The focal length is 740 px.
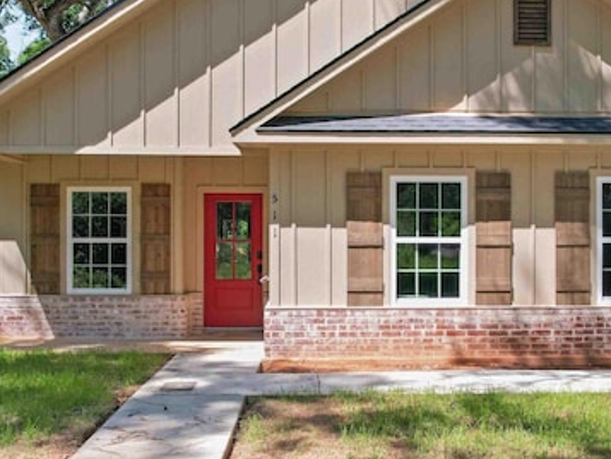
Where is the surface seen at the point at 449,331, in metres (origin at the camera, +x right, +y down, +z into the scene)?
(1.90, 1.34, 9.65)

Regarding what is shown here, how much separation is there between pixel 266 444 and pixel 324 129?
4377 millimetres

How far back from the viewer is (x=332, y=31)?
1137 cm

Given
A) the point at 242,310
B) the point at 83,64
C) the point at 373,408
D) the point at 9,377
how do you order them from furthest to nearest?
the point at 242,310 > the point at 83,64 > the point at 9,377 > the point at 373,408

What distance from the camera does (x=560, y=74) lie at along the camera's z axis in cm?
974

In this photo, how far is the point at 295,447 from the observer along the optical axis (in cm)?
601

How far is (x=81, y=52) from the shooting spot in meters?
10.8

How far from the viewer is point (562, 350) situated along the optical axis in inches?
378

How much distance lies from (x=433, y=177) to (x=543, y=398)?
3330mm

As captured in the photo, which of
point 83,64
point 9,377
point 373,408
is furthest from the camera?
point 83,64

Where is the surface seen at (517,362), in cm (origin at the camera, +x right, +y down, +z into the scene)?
(279, 174, 956)

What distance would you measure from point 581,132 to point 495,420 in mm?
4162

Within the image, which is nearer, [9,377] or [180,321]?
[9,377]

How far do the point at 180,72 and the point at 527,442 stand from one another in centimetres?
739

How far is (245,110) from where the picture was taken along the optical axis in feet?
36.1

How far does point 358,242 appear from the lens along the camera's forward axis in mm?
9648

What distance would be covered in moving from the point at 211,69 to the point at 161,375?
462 centimetres

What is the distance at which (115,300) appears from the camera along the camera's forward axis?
1202 cm

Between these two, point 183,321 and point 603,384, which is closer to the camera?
point 603,384

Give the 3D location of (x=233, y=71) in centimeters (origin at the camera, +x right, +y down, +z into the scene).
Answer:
(-106, -235, 1110)

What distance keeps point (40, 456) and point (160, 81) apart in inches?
252

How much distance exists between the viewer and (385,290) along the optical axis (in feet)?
31.7

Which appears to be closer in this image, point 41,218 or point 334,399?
point 334,399
